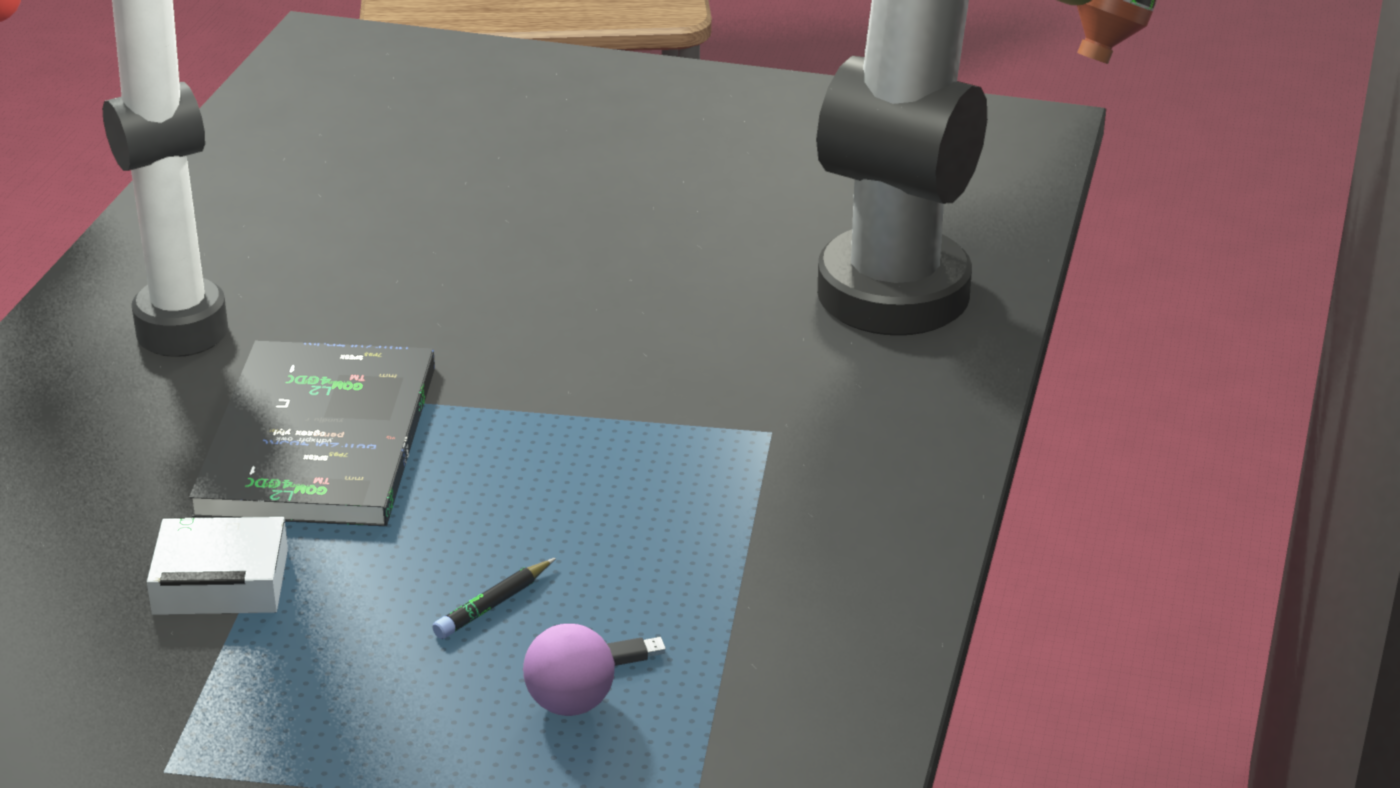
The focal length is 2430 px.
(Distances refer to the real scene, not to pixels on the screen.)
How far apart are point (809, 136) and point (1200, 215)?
1.532 meters

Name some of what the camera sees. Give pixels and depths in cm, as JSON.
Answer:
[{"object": "book", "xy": [316, 434], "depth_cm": 173.8}, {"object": "ball", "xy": [568, 669], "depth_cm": 148.1}]

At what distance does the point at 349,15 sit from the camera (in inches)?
161.42

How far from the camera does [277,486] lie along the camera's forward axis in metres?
1.686

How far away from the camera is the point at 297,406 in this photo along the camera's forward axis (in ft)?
5.799

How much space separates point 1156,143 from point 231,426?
227.5cm

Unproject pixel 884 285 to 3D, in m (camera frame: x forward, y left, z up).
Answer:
(1.876, -0.143, 0.084)

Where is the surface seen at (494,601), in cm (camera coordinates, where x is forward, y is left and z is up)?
(159.6, 13.5, -13.6)

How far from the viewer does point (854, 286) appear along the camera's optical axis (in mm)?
1874

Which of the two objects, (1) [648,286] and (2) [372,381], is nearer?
(2) [372,381]

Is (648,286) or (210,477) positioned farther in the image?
(648,286)

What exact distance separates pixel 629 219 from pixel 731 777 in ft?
2.228

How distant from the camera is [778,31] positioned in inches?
159.55

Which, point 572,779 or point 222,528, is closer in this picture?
point 572,779

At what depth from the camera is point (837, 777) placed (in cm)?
147.1

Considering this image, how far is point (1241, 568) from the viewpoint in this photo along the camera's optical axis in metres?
2.857

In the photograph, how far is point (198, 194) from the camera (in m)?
2.062

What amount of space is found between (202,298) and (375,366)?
0.507ft
